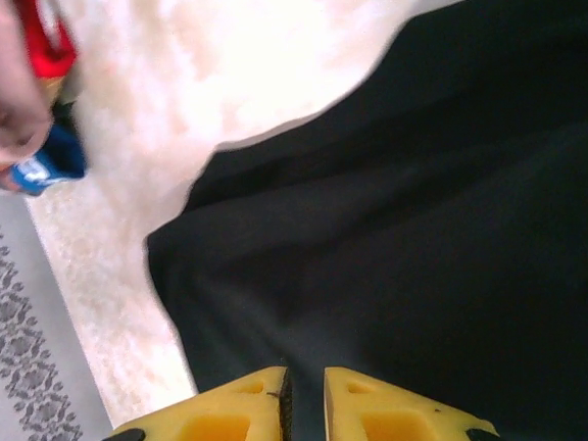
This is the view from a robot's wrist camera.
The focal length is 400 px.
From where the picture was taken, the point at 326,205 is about 15.4 cm away.
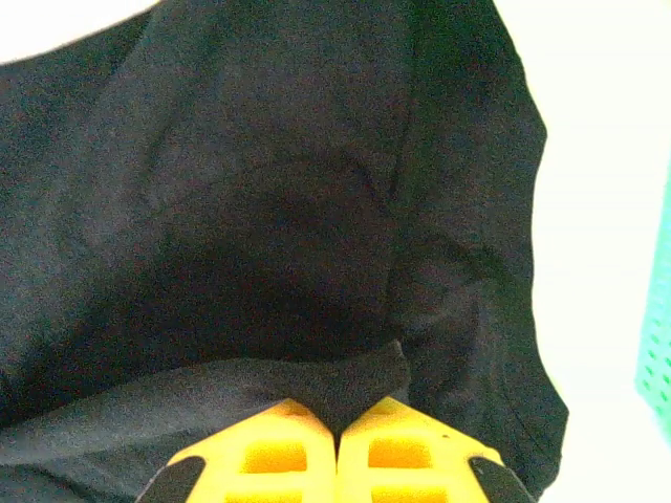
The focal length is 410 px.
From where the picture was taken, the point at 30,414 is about 18.1 cm away.
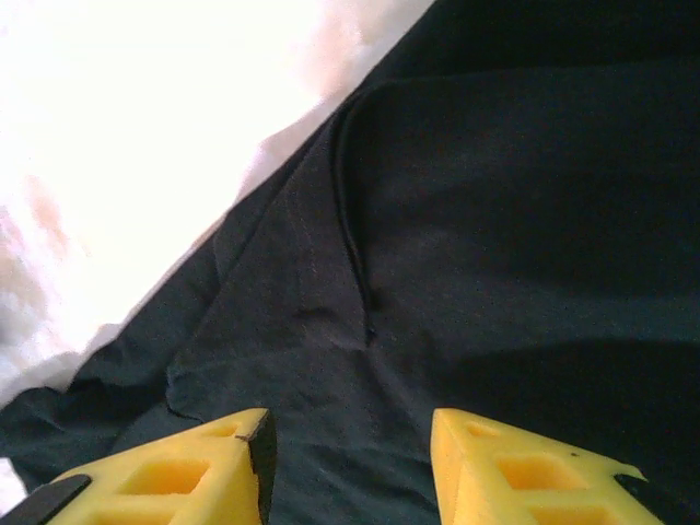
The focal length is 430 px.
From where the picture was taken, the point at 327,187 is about 12.7 cm away.
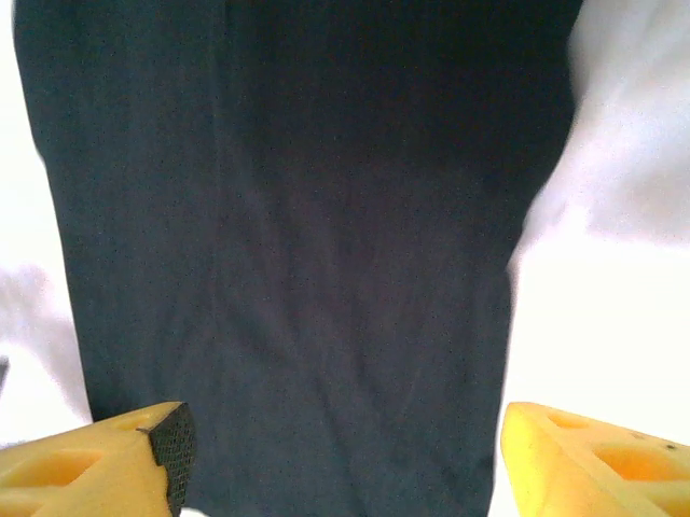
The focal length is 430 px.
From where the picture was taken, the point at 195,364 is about 22.6 cm away.
